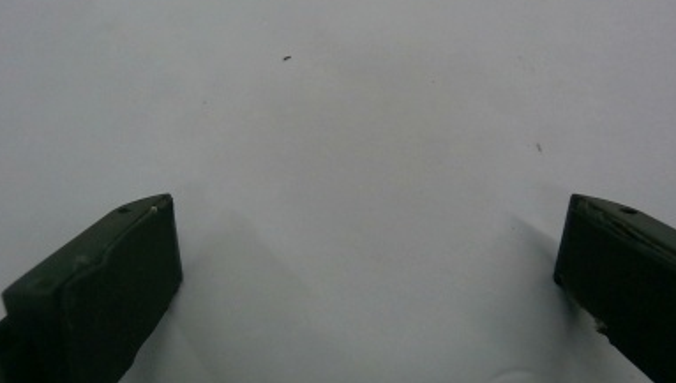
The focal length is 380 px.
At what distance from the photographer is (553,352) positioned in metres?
0.09

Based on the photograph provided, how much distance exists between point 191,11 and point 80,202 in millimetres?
78

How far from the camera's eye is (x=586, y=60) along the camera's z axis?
0.419 feet

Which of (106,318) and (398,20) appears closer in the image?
(106,318)

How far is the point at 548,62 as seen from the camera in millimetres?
127

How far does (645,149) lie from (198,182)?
0.13 m

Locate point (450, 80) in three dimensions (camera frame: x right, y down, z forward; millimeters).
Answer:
(36, -36, 123)

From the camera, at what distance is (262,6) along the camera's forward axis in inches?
5.42

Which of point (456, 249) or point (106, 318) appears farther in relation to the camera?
point (456, 249)

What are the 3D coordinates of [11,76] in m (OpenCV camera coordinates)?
(-0.107, -0.038, 0.122)

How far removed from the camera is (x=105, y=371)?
0.06 metres

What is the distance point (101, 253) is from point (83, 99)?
0.269 feet

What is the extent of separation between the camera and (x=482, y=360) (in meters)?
0.09

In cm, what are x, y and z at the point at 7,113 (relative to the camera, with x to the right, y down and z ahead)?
(-10.3, -2.4, 11.6)

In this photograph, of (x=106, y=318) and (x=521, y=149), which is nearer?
(x=106, y=318)

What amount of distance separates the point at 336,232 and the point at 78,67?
10.3 cm

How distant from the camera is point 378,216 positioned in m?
0.10

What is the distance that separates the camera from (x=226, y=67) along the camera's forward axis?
0.12 m

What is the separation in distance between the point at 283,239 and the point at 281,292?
1.4cm

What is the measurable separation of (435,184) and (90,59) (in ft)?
0.39

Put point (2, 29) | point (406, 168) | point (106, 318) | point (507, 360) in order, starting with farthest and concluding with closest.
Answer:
1. point (2, 29)
2. point (406, 168)
3. point (507, 360)
4. point (106, 318)

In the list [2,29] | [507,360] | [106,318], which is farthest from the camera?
[2,29]

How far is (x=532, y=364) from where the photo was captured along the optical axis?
3.43 inches
